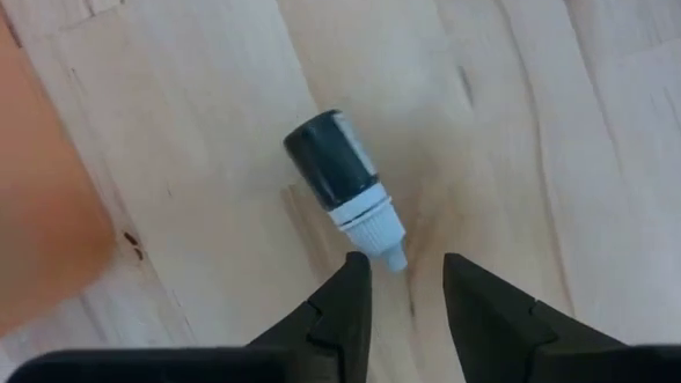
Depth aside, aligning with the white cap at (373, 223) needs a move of 1.0 cm left and 1.5 cm up.
